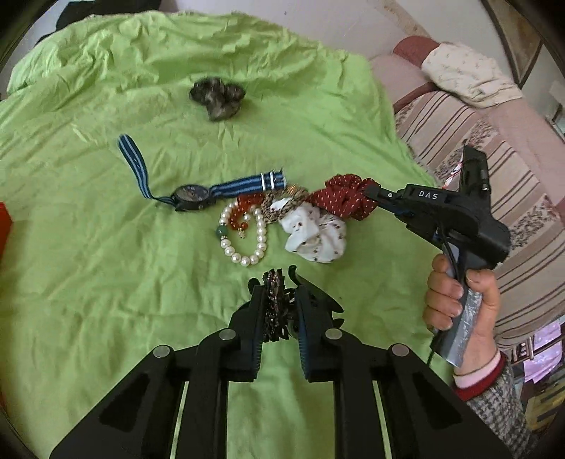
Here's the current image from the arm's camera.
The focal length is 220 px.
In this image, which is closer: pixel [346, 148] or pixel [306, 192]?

pixel [306, 192]

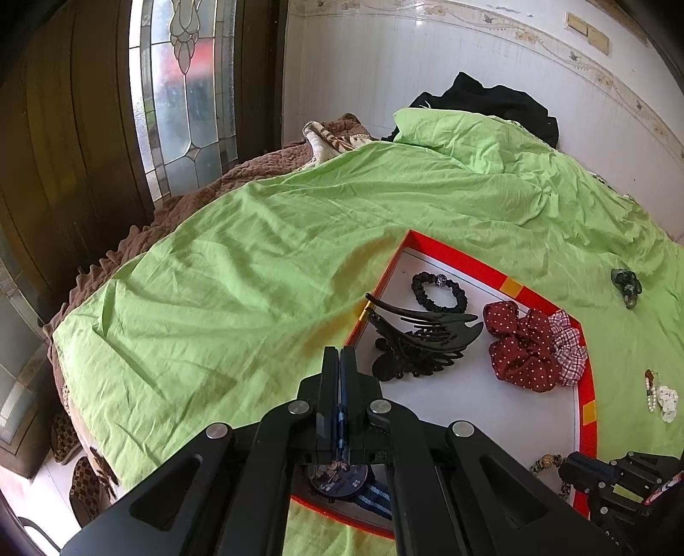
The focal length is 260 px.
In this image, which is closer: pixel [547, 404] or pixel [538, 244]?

pixel [547, 404]

